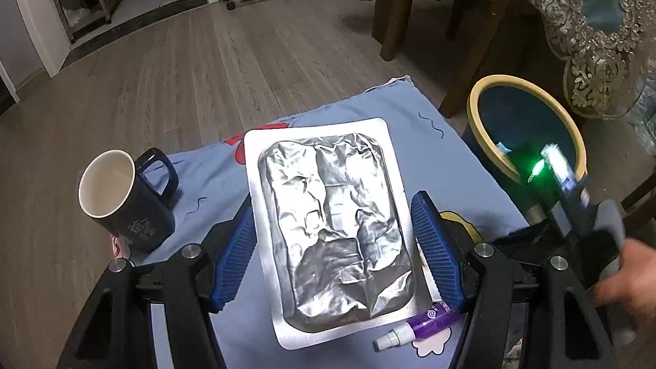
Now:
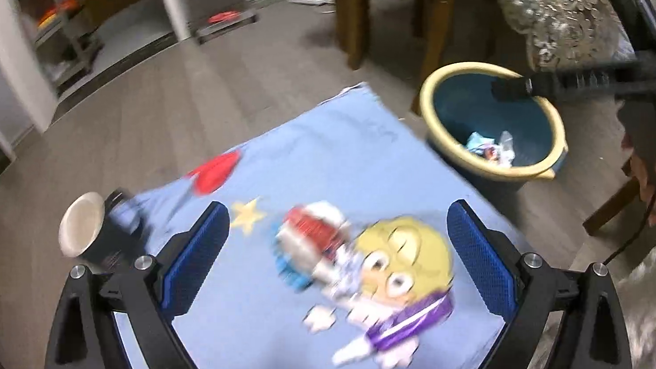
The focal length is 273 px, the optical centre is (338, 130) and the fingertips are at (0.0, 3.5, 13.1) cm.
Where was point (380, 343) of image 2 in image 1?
[419, 330]
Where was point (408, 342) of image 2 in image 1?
[441, 330]
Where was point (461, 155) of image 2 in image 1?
[503, 163]
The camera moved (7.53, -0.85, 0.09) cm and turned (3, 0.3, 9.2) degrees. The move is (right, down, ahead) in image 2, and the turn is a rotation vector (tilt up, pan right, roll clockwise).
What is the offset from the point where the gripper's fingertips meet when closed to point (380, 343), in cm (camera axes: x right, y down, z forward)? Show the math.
Match in image 1: (419, 330)
Lens distortion: too large to triangulate
Depth by eye ≈ 19.7 cm
Right of the camera ≈ 4.0 cm
Down from the camera ≈ 20.1 cm
Offset = (right, down, depth) - fingertips = (4.0, 20.1, 19.7) - (0.0, 3.5, 13.1) = (4.0, 16.6, 6.6) cm
Would the fingertips close on that exact spot? no
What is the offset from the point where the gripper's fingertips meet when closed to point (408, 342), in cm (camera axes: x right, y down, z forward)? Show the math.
Match in image 1: (441, 330)
Lens distortion: too large to triangulate
Depth by eye ≈ 21.0 cm
Right of the camera ≈ 7.1 cm
Down from the camera ≈ 21.6 cm
Offset = (right, down, depth) - fingertips = (7.1, 21.6, 21.0) - (0.0, 3.5, 13.1) = (7.1, 18.1, 7.9) cm
Would the fingertips close on that exact spot? no
